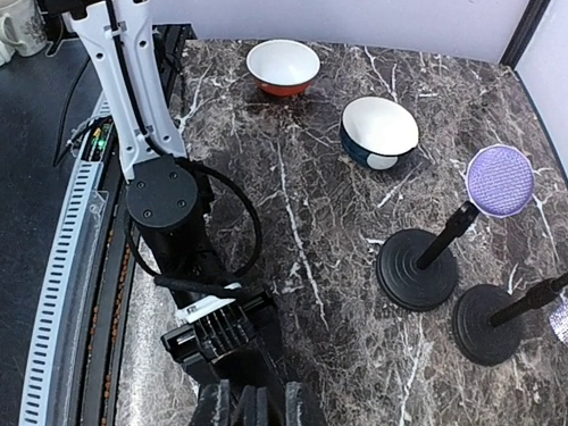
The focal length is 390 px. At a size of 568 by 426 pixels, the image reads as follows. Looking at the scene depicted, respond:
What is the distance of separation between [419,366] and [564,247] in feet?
1.081

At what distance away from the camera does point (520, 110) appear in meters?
0.663

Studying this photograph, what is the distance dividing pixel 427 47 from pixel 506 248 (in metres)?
0.493

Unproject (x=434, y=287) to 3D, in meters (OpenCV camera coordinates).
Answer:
(0.190, 0.094, 0.461)

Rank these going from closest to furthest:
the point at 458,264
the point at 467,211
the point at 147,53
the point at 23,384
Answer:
1. the point at 147,53
2. the point at 467,211
3. the point at 23,384
4. the point at 458,264

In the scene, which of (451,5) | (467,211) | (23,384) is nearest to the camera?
(467,211)

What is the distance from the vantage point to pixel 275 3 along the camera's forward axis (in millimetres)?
689

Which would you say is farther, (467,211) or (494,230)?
(494,230)

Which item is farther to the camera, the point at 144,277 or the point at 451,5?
the point at 451,5

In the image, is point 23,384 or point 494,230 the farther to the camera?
point 494,230

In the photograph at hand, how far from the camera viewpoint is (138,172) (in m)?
0.289

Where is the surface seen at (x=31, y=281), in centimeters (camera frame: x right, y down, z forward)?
(-33.6, 9.4, 43.9)

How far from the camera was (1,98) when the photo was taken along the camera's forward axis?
1.963ft

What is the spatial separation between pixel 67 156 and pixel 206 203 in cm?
31.0

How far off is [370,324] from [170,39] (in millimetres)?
625

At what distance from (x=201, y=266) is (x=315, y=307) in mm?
183

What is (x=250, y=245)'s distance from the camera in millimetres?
494

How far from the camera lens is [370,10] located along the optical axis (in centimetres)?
70.0

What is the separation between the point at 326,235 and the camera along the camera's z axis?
1.667 feet

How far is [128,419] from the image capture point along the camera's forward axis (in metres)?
0.376

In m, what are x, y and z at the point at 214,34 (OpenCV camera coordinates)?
(-0.143, -0.375, 0.751)

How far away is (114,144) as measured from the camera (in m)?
0.558

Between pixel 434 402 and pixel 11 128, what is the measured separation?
777 millimetres
